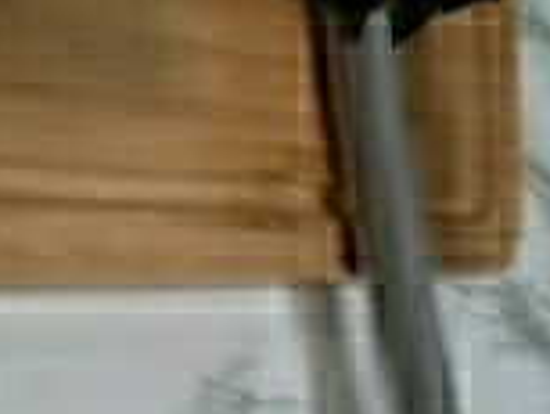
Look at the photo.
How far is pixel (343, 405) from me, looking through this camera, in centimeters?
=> 28.6
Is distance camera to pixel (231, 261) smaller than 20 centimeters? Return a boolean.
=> False
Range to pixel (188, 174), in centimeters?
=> 24.0
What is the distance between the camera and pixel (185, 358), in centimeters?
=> 25.2
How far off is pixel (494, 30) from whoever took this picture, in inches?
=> 13.2
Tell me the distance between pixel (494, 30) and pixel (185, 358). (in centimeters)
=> 14.7
